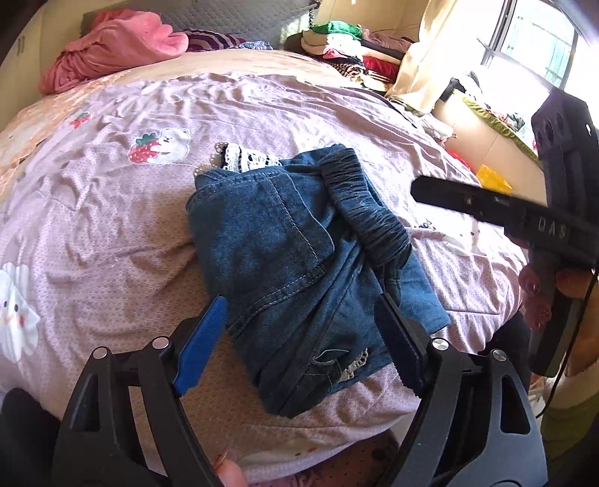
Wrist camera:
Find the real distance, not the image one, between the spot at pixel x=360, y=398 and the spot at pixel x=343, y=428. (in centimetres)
3.1
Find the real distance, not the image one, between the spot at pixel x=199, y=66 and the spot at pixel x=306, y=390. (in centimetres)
103.6
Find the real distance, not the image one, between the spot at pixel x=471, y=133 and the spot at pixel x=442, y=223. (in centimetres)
166.4
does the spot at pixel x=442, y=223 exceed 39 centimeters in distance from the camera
nope
